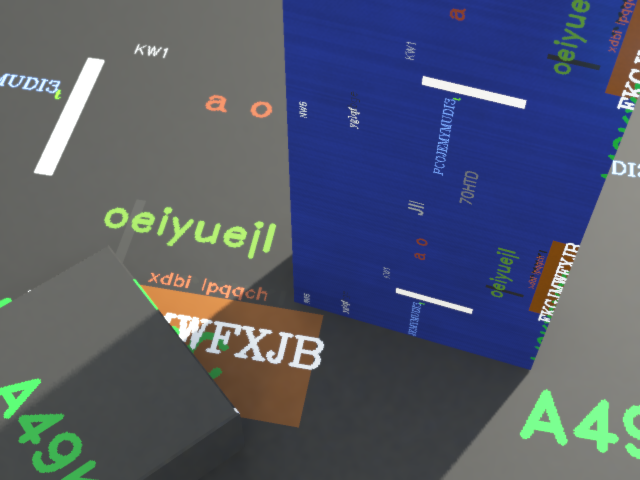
Q: Find the distance between the point at (639, 39) and the camera.
(A) 45 mm
(B) 210 mm
(C) 453 mm
(D) 98 mm
A: (B) 210 mm
Q: Estimate the distance between the camera and the point at (462, 258).
(A) 297 mm
(B) 463 mm
(C) 190 mm
A: (A) 297 mm
Q: Guess how far the point at (59, 427) is from the lens.
(A) 100 mm
(B) 294 mm
(C) 171 mm
A: (B) 294 mm
Q: In this photo, does the point at (422, 283) lie less than 220 mm from the point the shot was taken from?
(A) Yes
(B) No
A: (B) No
Q: From where this photo was taken, how far away is the point at (551, 10)?
(A) 129 mm
(B) 212 mm
A: (B) 212 mm
Q: I need to know: is the point at (564, 1) nearer the camera than the point at (105, 76) is?
(A) No
(B) Yes
A: (B) Yes
